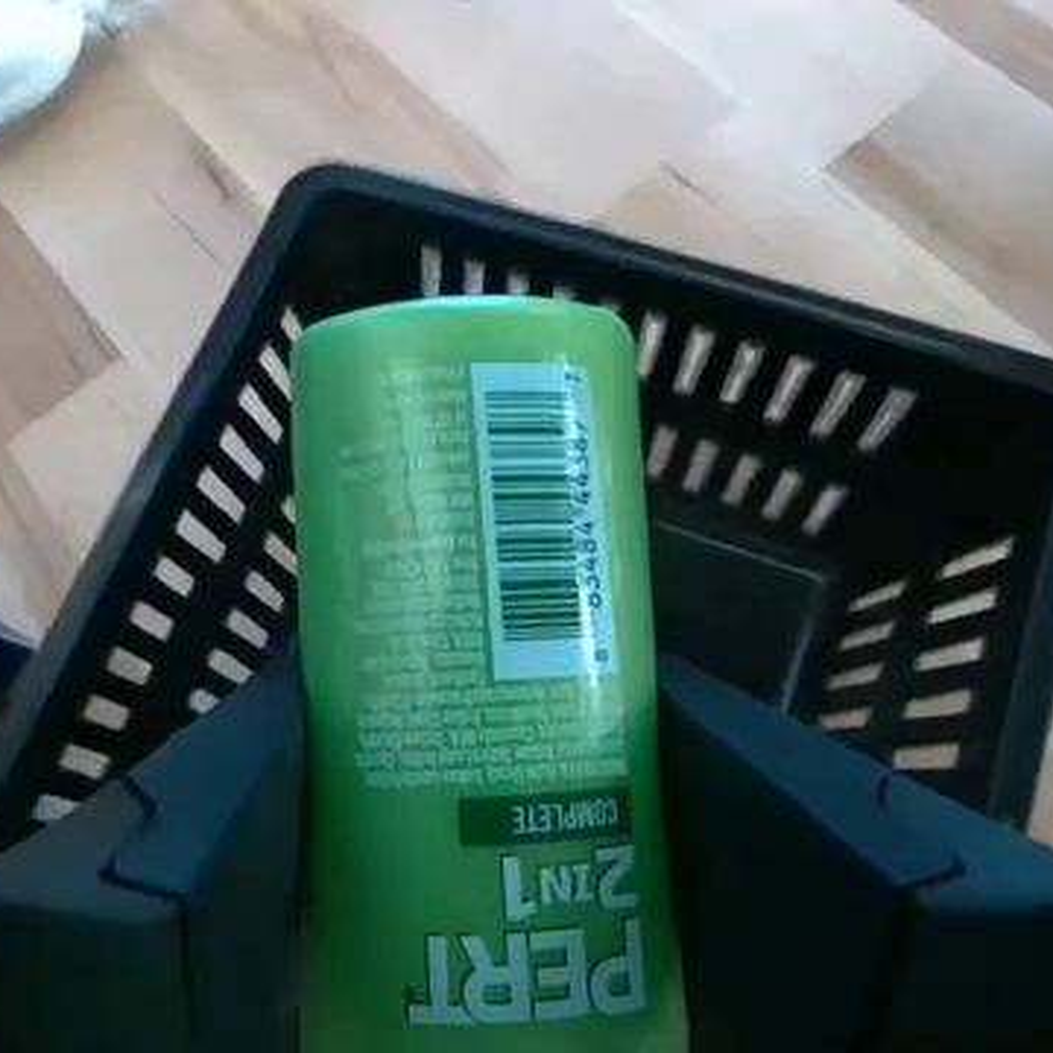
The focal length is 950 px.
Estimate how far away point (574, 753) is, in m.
0.086
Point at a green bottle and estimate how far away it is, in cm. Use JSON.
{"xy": [489, 934], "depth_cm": 8.3}
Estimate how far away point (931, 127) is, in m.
0.191
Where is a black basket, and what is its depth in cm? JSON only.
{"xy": [876, 451], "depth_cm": 13.5}
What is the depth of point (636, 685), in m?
0.091
